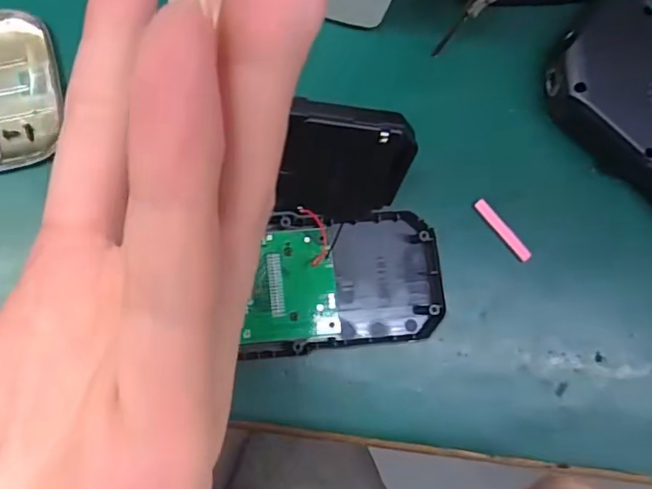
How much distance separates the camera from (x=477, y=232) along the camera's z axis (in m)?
0.260

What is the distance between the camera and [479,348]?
254mm

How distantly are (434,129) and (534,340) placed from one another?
0.329 feet

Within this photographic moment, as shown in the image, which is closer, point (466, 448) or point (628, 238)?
point (466, 448)

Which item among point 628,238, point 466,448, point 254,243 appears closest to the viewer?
point 254,243

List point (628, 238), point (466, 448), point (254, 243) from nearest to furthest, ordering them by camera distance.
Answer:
point (254, 243), point (466, 448), point (628, 238)

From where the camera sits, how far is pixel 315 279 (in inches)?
9.22

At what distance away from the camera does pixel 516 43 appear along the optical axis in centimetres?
26.7

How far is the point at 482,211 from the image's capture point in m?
0.261

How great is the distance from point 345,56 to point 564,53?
93mm

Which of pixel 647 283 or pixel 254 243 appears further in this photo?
pixel 647 283

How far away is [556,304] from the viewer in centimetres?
26.3

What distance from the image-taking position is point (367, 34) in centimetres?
26.1

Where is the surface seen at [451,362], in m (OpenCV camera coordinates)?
(0.051, 0.049, 0.250)

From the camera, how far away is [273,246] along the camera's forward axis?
0.759 ft

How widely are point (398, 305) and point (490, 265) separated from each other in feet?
0.145

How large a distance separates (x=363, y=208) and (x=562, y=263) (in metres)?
0.097

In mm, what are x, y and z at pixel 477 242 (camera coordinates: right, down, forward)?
(64, -1, 259)

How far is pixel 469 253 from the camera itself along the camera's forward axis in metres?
0.257

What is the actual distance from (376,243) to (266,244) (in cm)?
4.8

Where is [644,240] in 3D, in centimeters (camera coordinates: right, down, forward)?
(13.7, -0.2, 27.4)

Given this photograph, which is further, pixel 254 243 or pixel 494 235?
pixel 494 235

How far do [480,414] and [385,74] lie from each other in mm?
153
